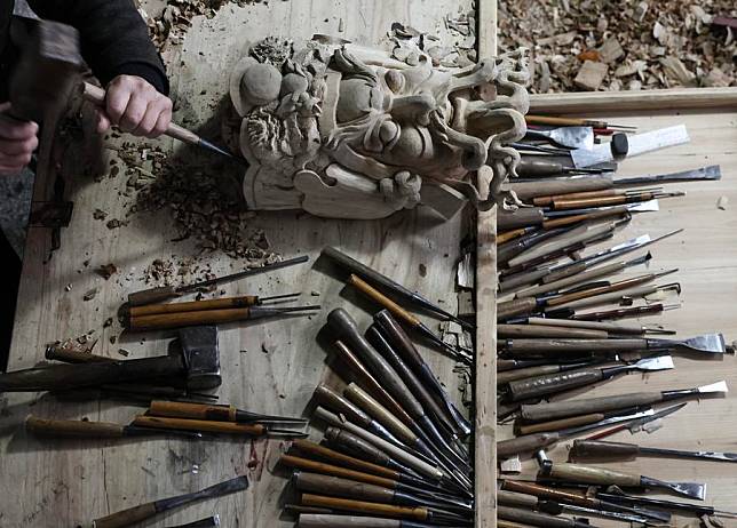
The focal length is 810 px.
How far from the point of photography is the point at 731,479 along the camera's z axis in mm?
2371

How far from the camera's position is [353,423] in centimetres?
221

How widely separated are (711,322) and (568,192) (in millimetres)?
603

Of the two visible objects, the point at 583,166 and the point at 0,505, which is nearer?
the point at 0,505

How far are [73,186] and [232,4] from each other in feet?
2.60

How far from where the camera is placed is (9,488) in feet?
6.94

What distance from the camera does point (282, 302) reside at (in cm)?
232

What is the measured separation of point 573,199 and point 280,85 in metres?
1.03

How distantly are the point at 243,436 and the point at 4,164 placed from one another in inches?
35.9

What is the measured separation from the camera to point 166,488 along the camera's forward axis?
2131 mm

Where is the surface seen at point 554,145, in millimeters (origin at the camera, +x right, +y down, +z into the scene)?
(624, -397, 2732)

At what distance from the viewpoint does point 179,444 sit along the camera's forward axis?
217 cm

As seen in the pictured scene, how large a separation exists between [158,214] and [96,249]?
7.9 inches

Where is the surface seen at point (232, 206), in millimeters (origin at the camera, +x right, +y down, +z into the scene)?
(-397, -169, 2385)

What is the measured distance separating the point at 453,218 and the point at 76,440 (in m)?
1.22

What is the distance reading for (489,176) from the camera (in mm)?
2420

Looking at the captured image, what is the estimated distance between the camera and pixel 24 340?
88.9 inches

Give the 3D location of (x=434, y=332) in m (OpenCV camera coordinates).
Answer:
(0.19, 0.19, 2.31)

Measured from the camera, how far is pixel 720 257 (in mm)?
2625

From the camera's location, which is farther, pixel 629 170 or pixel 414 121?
pixel 629 170
